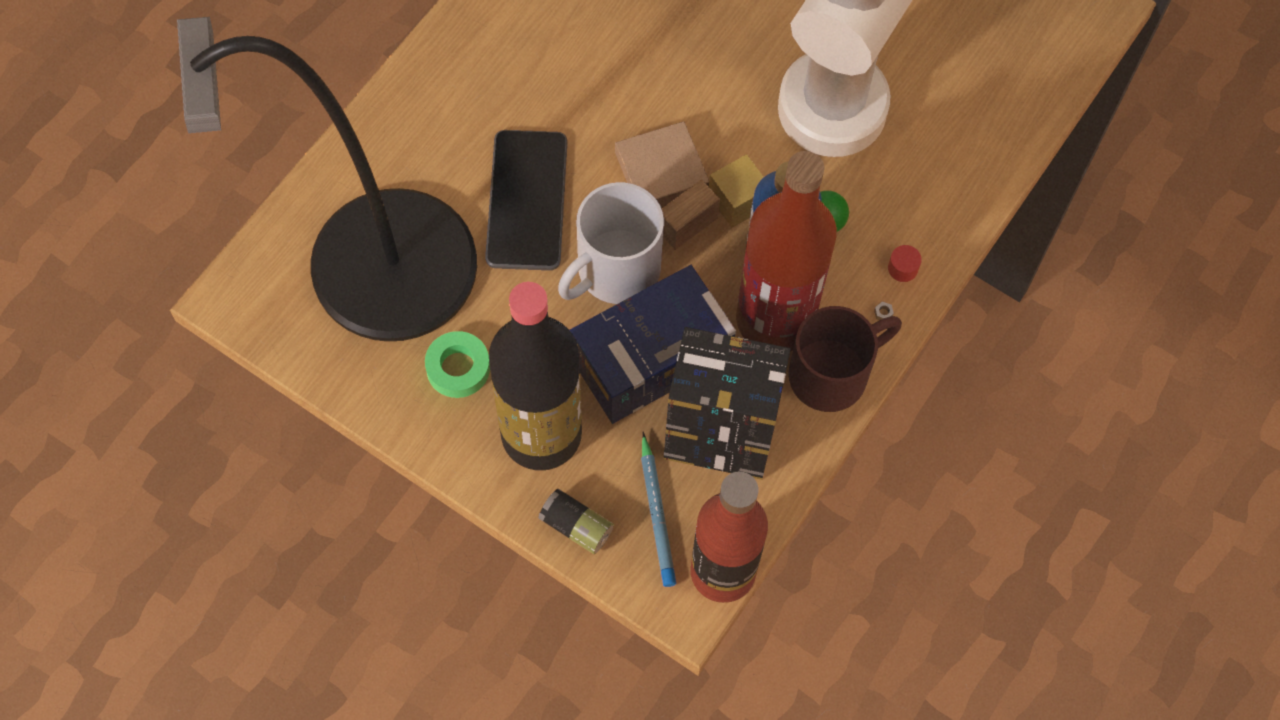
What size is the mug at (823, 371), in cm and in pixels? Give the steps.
Physical size ≈ 9.9 cm
Edge pixels: (805, 404), (858, 313)
Size in pixels = √((858 − 805)² + (404 − 313)²) = 105 px
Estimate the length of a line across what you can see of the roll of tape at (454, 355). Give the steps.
Physical size ≈ 6.5 cm
Edge pixels: (449, 332), (465, 396)
Size in pixels = √((465 − 449)² + (396 − 332)²) = 66 px
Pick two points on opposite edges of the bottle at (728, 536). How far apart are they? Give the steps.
Physical size ≈ 5.8 cm
Edge pixels: (695, 531), (764, 542)
Size in pixels = √((764 − 695)² + (542 − 531)²) = 70 px
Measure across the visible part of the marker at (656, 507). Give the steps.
Physical size ≈ 14.9 cm
Edge pixels: (643, 432), (670, 586)
Size in pixels = √((670 − 643)² + (586 − 432)²) = 156 px
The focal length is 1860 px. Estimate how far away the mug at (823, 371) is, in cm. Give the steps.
Distance from the camera = focal length × physical size ÷ size in pixels = 1860 × 9.9 ÷ 105 = 175.4 cm
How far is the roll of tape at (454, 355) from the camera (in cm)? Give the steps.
Distance from the camera = focal length × physical size ÷ size in pixels = 1860 × 6.5 ÷ 66 = 183.2 cm
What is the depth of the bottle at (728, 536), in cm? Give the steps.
Distance from the camera = focal length × physical size ÷ size in pixels = 1860 × 5.8 ÷ 70 = 154.1 cm
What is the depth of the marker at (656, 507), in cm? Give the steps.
Distance from the camera = focal length × physical size ÷ size in pixels = 1860 × 14.9 ÷ 156 = 177.7 cm
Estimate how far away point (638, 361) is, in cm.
169.1
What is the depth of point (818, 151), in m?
1.844
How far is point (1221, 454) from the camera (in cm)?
252.9
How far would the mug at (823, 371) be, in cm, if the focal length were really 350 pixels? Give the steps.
Distance from the camera = focal length × physical size ÷ size in pixels = 350 × 9.9 ÷ 105 = 33.0 cm
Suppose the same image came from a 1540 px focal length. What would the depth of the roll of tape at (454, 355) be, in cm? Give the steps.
Distance from the camera = focal length × physical size ÷ size in pixels = 1540 × 6.5 ÷ 66 = 151.7 cm
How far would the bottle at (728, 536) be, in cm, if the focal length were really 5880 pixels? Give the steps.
Distance from the camera = focal length × physical size ÷ size in pixels = 5880 × 5.8 ÷ 70 = 487.2 cm
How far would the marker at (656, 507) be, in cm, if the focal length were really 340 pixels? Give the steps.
Distance from the camera = focal length × physical size ÷ size in pixels = 340 × 14.9 ÷ 156 = 32.5 cm
